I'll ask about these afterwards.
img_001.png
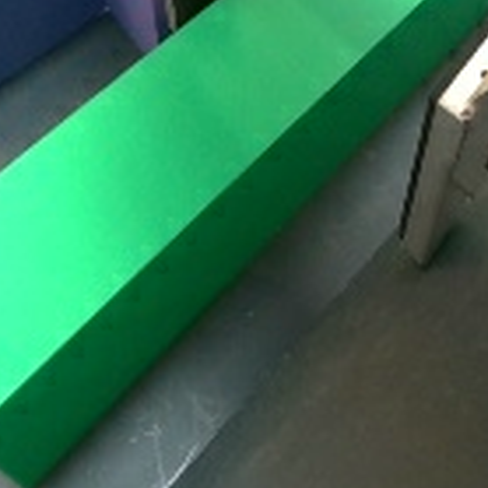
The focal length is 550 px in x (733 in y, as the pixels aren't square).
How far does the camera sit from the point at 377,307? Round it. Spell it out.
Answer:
thirteen centimetres
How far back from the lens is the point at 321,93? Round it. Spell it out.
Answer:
fourteen centimetres
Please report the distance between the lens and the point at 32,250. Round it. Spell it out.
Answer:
twelve centimetres
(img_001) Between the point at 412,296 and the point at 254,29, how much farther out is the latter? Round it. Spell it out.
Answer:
two centimetres
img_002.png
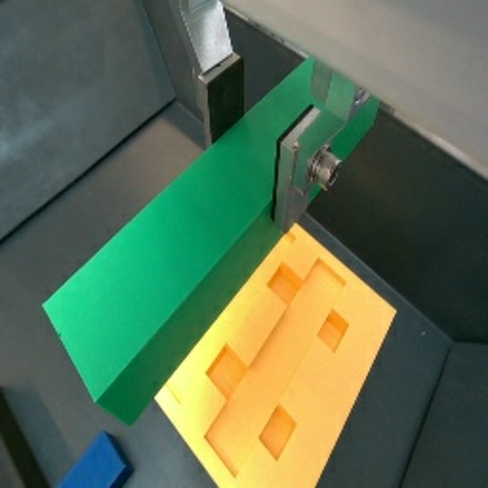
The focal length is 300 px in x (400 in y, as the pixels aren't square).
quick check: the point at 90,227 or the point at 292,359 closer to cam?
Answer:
the point at 292,359
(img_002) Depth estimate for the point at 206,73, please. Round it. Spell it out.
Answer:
thirteen centimetres
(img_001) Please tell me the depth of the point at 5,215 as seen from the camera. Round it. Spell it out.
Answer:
twelve centimetres
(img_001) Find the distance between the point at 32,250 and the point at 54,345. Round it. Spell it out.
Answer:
two centimetres
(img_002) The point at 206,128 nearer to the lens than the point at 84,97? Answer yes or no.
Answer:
yes
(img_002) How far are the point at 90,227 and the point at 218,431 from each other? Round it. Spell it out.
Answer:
thirty centimetres
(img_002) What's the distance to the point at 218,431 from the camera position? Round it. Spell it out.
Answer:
twenty-nine centimetres
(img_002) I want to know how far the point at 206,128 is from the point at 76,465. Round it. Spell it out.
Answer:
twenty-eight centimetres
